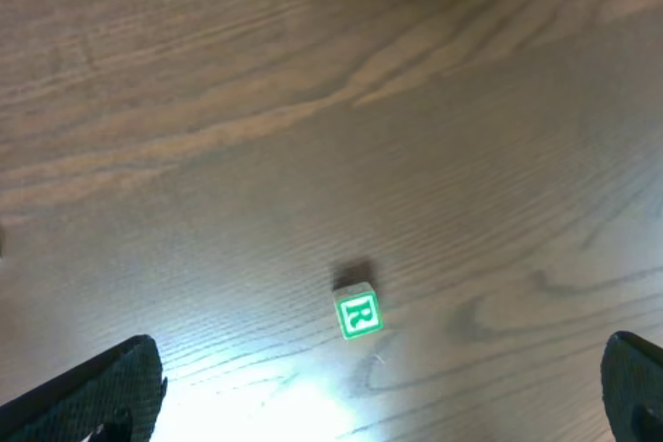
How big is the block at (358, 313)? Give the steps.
Physical span: about 3.7 cm
Edge pixels: (351, 286), (364, 335)
Apparent span = sqrt((364 - 351)^2 + (335 - 286)^2) = 51 px
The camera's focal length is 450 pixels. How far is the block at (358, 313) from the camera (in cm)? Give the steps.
Depth = focal length * physical span / apparent span = 450 * 3.7 / 51 = 32.6 cm
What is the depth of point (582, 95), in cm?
38.6
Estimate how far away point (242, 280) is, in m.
0.346
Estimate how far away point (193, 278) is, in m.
0.340
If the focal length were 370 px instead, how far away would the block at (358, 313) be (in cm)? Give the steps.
Depth = focal length * physical span / apparent span = 370 * 3.7 / 51 = 26.8 cm
